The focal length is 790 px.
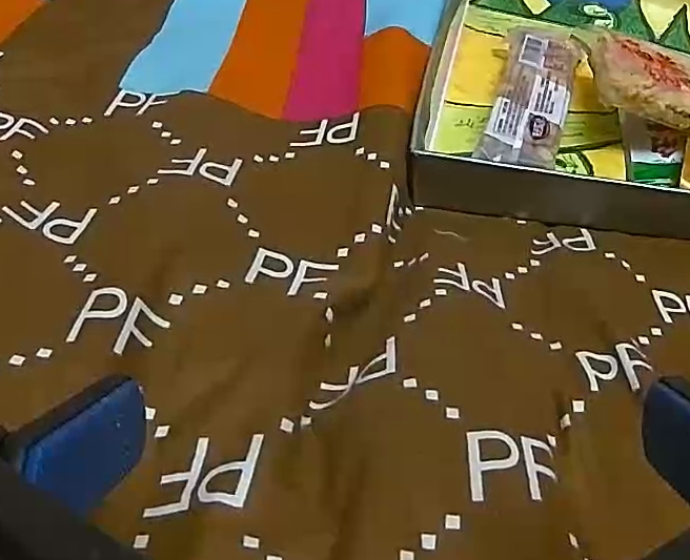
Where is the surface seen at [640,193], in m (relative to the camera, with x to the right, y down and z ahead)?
(0.140, -0.039, 0.351)

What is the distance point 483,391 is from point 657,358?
0.082m

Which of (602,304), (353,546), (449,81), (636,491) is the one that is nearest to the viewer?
(353,546)

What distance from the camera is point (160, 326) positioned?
0.261 metres

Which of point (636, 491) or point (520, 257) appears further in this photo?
point (520, 257)

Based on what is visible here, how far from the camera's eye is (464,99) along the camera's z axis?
442 millimetres

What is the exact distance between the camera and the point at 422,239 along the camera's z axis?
0.349 m

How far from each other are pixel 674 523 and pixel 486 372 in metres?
0.081

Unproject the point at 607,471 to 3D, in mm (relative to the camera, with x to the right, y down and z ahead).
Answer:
(81, 61, 229)

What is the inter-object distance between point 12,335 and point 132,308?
42mm

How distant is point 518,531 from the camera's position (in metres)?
0.201

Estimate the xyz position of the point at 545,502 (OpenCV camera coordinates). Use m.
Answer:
(0.056, 0.065, 0.212)

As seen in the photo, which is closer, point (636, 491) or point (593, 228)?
point (636, 491)

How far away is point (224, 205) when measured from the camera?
0.321 metres

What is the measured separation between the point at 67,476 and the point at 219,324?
0.524ft

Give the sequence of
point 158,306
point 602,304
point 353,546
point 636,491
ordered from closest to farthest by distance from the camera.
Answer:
point 353,546 → point 636,491 → point 158,306 → point 602,304

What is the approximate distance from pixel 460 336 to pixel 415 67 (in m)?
0.195

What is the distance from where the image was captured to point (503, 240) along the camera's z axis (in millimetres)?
363

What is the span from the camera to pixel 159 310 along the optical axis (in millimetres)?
267

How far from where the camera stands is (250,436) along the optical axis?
229mm

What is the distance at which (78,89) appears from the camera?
0.381 meters

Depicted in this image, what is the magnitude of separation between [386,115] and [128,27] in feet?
0.572

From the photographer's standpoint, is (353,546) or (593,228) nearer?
(353,546)
